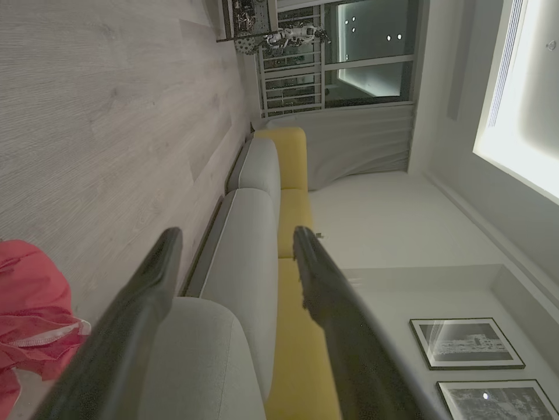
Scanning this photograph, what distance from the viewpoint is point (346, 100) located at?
3890 mm

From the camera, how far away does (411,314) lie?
8.079 feet

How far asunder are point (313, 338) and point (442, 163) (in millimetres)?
3134

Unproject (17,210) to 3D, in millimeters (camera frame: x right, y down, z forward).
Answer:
(-473, 3, 453)

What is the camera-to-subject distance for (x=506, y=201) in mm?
2868

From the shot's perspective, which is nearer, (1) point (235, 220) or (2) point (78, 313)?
(2) point (78, 313)

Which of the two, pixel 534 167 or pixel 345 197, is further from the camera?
pixel 345 197

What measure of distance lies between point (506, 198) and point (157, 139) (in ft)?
10.440

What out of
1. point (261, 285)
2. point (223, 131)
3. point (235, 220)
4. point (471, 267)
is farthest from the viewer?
point (471, 267)

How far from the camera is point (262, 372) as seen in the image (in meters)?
1.124

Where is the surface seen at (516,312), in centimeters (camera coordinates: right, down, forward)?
(186.3, 80.6, 240.9)

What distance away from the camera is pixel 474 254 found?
8.722ft

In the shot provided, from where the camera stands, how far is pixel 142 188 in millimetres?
897

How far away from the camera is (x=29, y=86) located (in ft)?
1.579

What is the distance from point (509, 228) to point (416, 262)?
1.027 meters

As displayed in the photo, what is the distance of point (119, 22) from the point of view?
78.6 centimetres

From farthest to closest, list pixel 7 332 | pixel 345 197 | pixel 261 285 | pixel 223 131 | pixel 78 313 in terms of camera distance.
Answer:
pixel 345 197 > pixel 223 131 > pixel 261 285 > pixel 78 313 > pixel 7 332

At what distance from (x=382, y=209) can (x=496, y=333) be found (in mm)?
1470

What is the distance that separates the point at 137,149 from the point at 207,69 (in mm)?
1123

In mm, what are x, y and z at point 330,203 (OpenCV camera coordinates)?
(594, -86, 3494)

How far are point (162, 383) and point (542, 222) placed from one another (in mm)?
3096

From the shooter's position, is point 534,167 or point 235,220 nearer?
point 235,220

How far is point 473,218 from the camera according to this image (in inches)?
120.45
